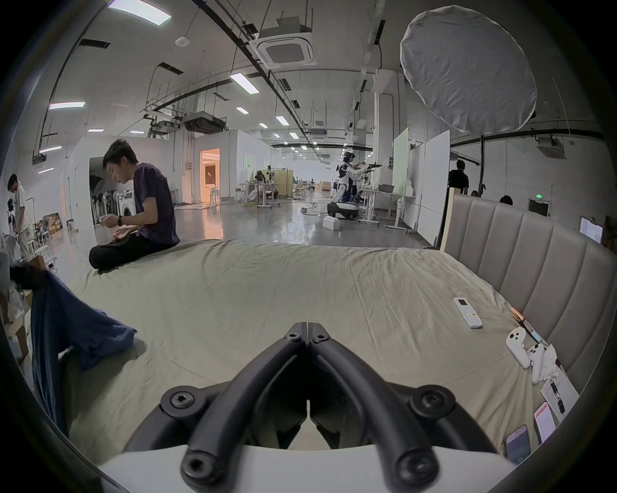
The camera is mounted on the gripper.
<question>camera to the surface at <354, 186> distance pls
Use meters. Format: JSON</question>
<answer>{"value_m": 3.965}</answer>
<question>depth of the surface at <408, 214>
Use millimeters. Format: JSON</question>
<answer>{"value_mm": 3534}</answer>
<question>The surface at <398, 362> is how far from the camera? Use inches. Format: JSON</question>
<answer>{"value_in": 11.5}</answer>
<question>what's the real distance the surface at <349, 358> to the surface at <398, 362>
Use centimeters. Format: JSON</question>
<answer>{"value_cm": 33.3}</answer>
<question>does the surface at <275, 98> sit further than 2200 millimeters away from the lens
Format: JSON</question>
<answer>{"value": true}</answer>
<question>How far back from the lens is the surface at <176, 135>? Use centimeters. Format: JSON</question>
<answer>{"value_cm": 514.6}</answer>
